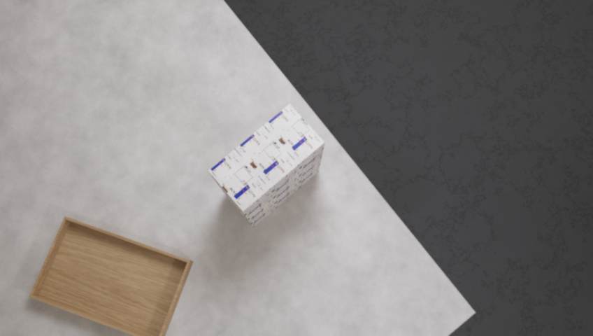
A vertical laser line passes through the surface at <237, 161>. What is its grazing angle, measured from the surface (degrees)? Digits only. 90
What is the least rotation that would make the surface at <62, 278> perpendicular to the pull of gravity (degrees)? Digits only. 0
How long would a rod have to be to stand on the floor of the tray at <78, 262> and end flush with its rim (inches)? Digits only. 1.0
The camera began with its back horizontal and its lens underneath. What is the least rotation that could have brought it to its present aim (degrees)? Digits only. 13
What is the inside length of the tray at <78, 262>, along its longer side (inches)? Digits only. 10.3
